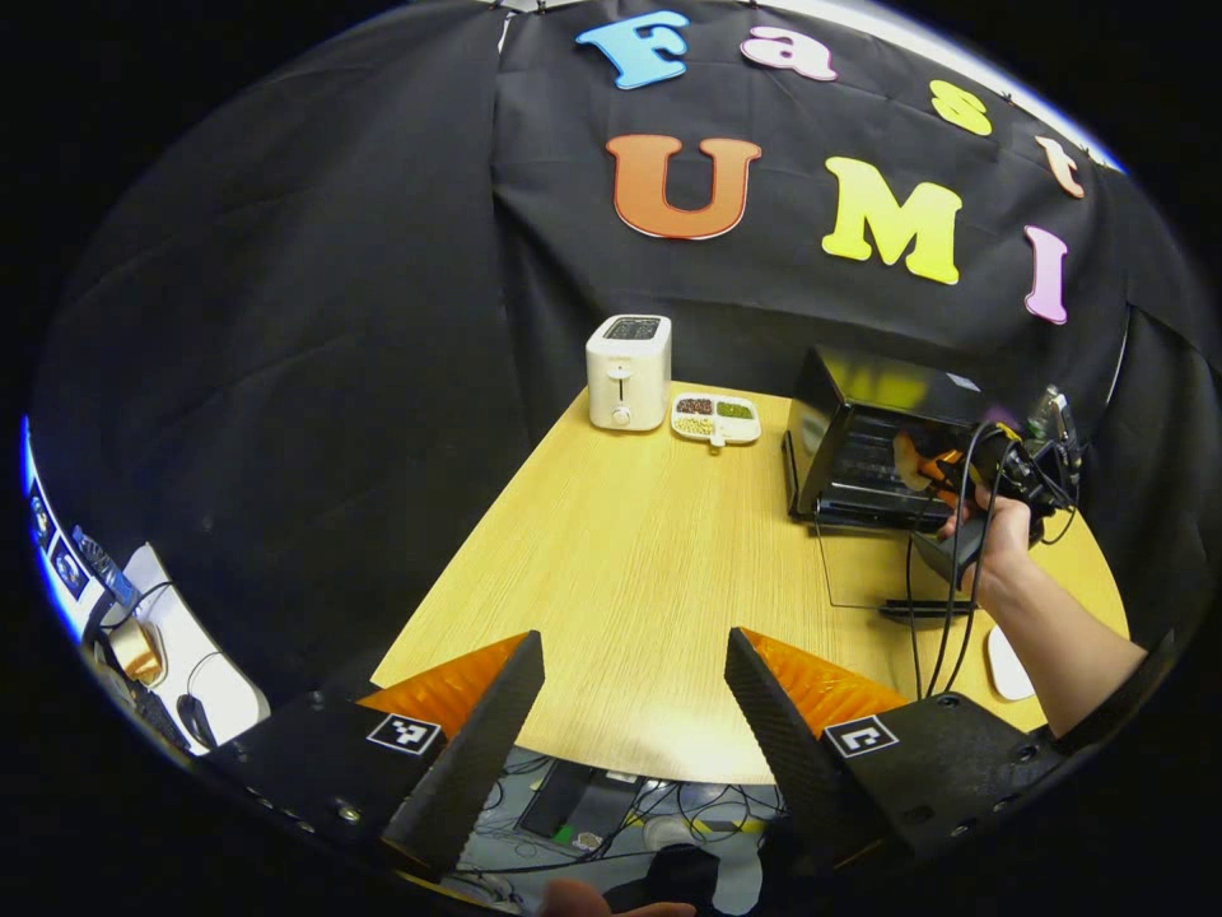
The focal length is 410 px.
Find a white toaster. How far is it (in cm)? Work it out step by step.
Position in the image: (626, 371)
Edges: (587, 372), (670, 372)
Size in pixels = 670 - 587 = 83 px
True size ≈ 11.9 cm
Depth = focal length · true size / size in pixels = 410 · 11.9 / 83 = 58.8 cm
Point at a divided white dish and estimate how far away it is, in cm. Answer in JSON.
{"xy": [716, 418], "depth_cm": 67.2}
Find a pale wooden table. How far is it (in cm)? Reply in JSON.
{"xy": [626, 572], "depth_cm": 42.0}
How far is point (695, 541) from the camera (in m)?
0.46
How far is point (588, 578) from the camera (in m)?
0.41
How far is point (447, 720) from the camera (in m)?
0.08
